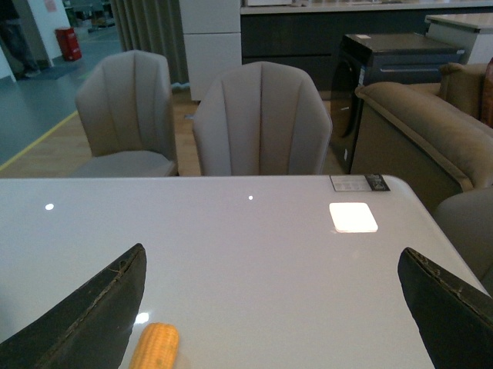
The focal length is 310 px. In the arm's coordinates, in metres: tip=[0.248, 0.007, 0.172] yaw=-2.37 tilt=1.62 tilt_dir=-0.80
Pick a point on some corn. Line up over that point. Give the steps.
Corn: at (155, 346)
Where the gripper would land: below the image
Offset right in the image: about -0.132 m
Offset up in the image: about 0.170 m
Image right, in the arm's axes = (cos(yaw), sin(yaw)) = (cos(-2.37), sin(-2.37)) = (-0.717, -0.697)
Image up, in the arm's axes = (-sin(yaw), cos(yaw)) = (0.697, -0.717)
Move = offset right * image right + offset up * image up = -0.132 * (-0.717, -0.697) + 0.170 * (0.697, -0.717) = (0.213, -0.030) m
Goal = tip + move = (0.248, 0.007) + (0.213, -0.030) = (0.461, -0.023) m
Distance to move = sqrt(0.213^2 + (-0.030)^2) = 0.215 m
Already lined up (within 0.02 m)? 0.215 >= 0.02, so no
